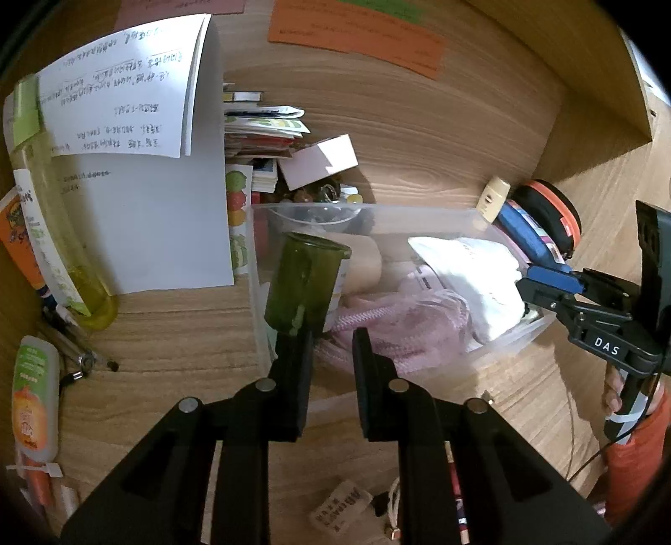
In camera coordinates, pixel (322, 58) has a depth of 0.206 m.
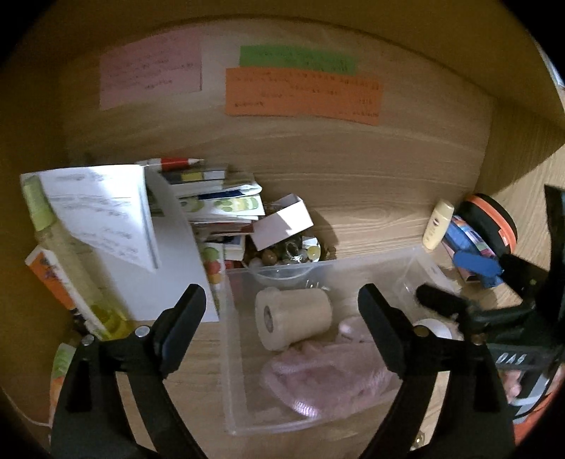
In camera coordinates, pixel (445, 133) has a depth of 0.277 m.
